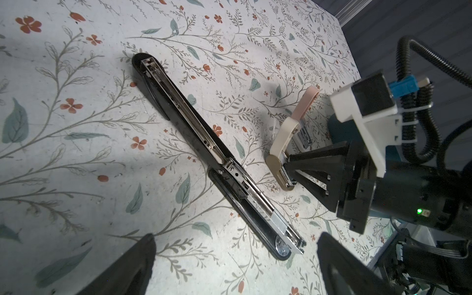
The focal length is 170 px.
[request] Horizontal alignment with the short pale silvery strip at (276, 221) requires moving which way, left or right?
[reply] right
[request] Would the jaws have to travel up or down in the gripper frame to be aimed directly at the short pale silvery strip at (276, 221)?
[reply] down
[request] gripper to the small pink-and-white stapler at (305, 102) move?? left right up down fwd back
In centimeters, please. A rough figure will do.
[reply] right by 11 centimetres, up by 3 centimetres, forward by 20 centimetres
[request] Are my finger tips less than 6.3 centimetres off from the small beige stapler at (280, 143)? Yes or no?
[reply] no
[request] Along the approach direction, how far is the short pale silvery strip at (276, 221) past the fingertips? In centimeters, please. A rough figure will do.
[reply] about 8 centimetres
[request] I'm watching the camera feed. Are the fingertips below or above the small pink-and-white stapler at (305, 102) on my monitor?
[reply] below
